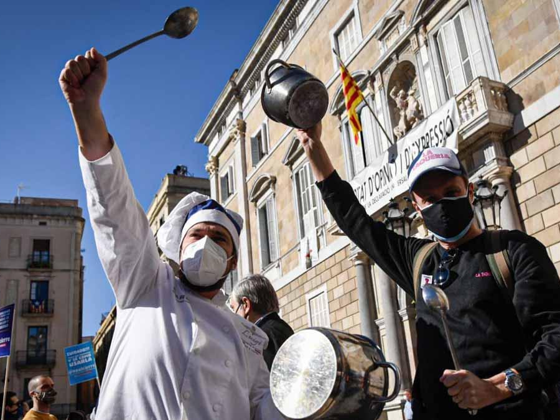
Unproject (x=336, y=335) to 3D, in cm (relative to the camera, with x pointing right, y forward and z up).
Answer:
(17, 157, -36)

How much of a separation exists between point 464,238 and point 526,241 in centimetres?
31

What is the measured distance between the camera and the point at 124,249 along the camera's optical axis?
1.92 m

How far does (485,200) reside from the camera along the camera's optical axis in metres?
7.43

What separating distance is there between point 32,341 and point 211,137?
1954 cm

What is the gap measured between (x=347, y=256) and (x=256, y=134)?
8.56 meters

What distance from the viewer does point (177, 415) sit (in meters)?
1.80

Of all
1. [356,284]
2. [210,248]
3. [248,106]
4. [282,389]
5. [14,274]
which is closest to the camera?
[282,389]

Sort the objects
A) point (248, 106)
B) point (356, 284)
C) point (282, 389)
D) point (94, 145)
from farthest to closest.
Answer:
point (248, 106)
point (356, 284)
point (94, 145)
point (282, 389)

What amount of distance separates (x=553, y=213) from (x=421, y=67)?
15.7 feet

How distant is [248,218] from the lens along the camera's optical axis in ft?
68.7

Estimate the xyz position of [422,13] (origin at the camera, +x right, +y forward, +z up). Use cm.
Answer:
(312, 1179, 431)

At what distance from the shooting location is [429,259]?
92.3 inches

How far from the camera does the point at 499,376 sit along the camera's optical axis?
1784mm

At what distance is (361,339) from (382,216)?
396 inches

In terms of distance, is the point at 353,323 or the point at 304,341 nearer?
the point at 304,341

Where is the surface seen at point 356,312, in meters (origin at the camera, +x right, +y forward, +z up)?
(1.95, 13.68, -2.58)

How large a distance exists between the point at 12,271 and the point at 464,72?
34633mm

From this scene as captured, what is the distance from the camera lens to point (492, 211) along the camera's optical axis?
24.9ft

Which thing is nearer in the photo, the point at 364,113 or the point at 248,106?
the point at 364,113

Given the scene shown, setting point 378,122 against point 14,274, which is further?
point 14,274

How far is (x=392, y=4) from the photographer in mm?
13032

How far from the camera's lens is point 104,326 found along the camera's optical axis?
164 feet
